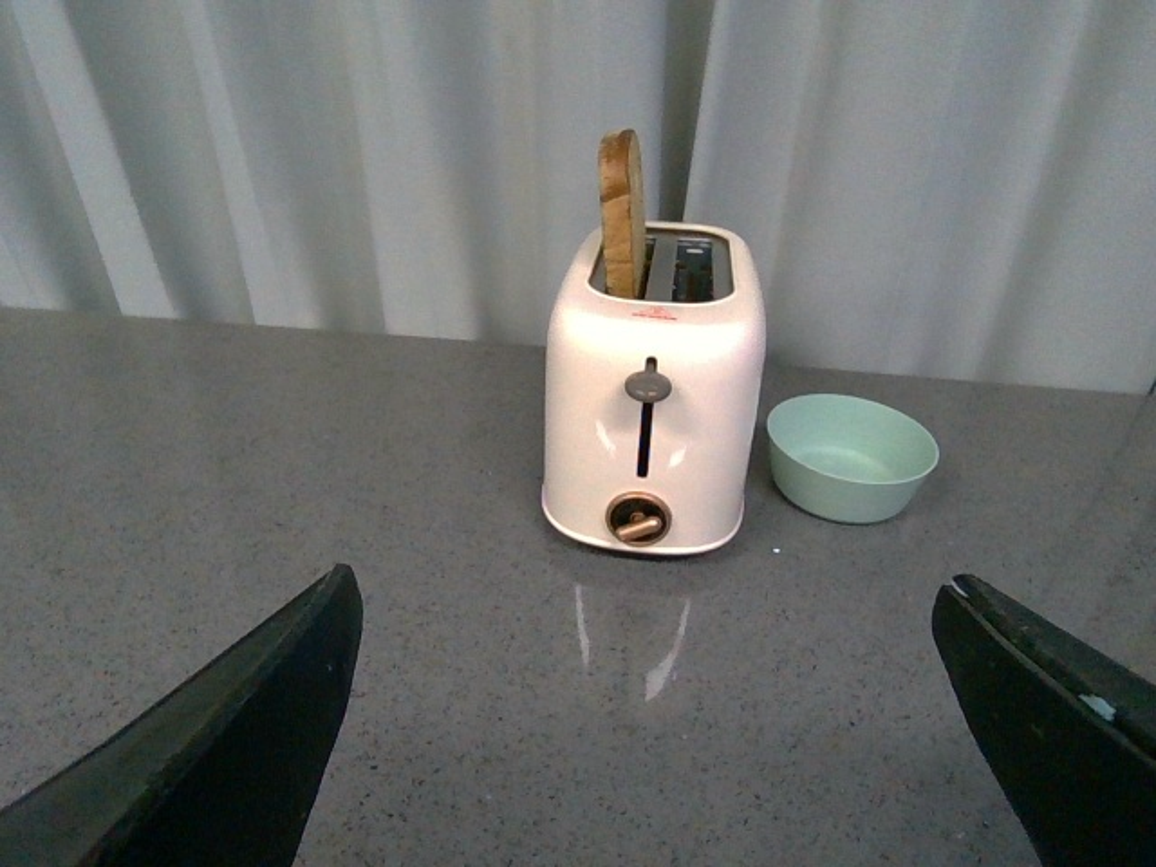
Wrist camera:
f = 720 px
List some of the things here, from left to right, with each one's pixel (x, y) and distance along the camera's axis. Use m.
- bread slice: [618, 152]; 0.416 m
- white toaster: [652, 400]; 0.358 m
- mint green bowl: [844, 459]; 0.566 m

